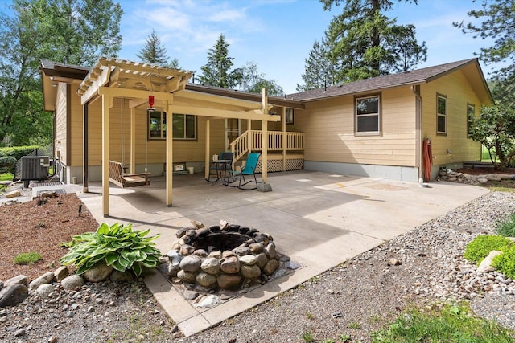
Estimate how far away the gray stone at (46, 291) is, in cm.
234.4
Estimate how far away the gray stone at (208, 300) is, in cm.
227.9
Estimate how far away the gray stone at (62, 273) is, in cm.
256.4
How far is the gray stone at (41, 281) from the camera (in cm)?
245.9
